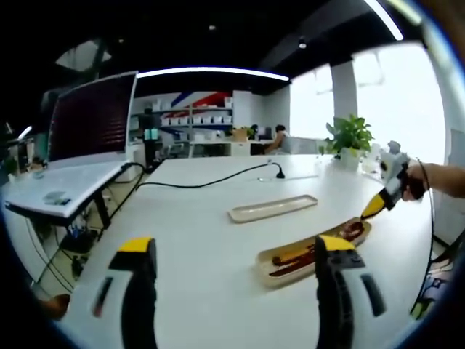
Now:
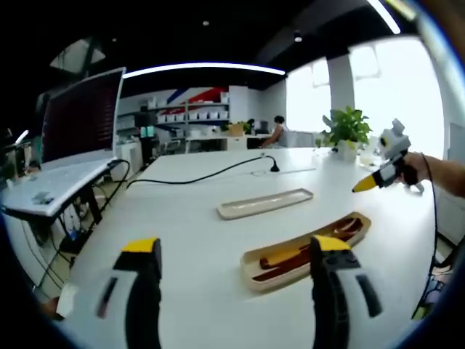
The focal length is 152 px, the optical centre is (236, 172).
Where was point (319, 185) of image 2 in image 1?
[322, 191]
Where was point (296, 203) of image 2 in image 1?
[301, 209]
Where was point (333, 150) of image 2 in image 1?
[336, 157]
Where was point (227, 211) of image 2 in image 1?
[237, 215]
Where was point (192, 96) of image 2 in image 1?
[197, 100]
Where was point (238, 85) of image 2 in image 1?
[242, 90]
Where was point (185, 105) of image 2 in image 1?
[189, 108]
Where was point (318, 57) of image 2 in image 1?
[322, 63]
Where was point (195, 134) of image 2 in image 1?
[199, 138]
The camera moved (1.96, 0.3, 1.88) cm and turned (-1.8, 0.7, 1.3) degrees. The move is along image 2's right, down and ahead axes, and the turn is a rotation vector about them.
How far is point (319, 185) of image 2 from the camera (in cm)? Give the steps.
Same point in image 1: (322, 191)
Lens distortion: too large to triangulate
Depth by eye ≈ 43.7 cm
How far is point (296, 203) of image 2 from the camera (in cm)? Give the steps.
Same point in image 1: (301, 209)
Lens distortion: too large to triangulate
Depth by eye ≈ 32.8 cm
